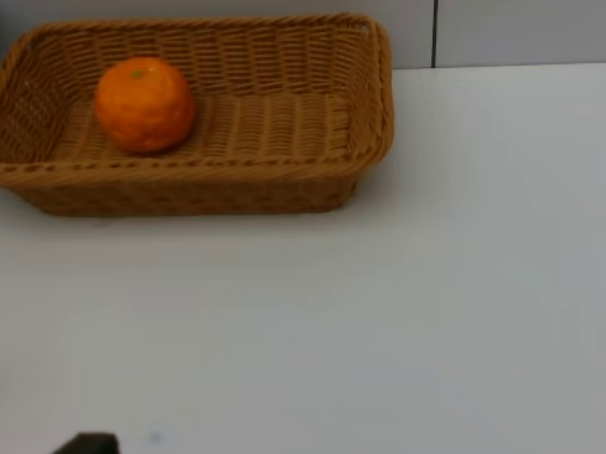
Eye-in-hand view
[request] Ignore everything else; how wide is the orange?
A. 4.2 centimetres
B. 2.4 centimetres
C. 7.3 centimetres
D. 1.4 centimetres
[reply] C.
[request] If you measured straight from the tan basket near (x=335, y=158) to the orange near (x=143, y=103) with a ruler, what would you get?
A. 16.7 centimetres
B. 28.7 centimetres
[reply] A.
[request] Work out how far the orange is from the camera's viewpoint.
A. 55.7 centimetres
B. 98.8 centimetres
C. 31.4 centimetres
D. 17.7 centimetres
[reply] A.
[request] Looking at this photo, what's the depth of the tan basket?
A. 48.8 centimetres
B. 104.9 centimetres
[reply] A.
